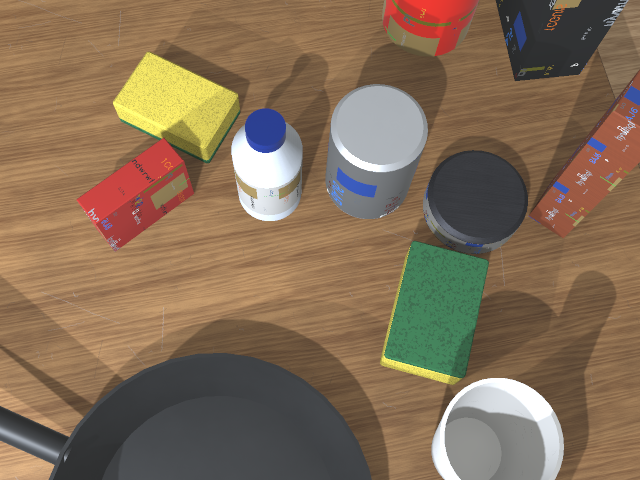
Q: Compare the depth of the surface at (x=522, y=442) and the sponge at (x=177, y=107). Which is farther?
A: The sponge at (x=177, y=107) sits farther back.
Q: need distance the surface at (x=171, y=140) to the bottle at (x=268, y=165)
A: 137 millimeters
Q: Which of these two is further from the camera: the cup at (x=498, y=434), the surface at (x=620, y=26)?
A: I think the surface at (x=620, y=26).
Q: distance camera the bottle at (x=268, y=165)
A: Around 597 millimeters.
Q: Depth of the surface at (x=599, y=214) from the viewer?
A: Roughly 702 millimeters.
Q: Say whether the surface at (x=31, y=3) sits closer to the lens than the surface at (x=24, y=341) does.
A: No
